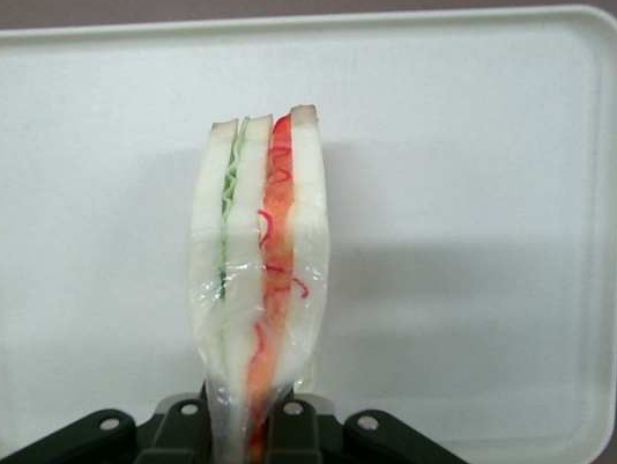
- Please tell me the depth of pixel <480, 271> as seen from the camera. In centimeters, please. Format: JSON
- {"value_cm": 26}
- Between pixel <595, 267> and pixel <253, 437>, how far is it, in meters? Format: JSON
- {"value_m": 0.23}
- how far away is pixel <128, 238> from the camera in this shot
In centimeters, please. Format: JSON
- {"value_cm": 25}
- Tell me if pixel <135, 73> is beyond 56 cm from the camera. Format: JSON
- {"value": false}
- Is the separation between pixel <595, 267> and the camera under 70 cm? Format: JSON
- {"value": true}
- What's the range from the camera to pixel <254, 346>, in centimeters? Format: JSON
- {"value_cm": 13}
